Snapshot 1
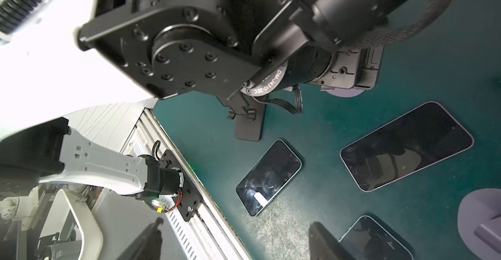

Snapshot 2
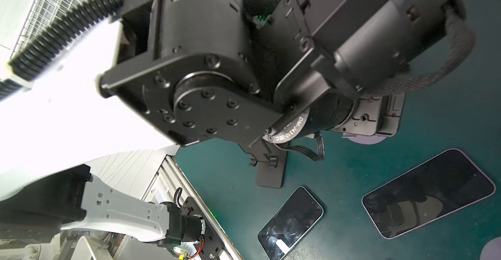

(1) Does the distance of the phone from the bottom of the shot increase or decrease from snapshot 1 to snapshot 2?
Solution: decrease
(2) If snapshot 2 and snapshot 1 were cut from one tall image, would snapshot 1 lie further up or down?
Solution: down
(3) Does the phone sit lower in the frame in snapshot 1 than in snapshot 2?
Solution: no
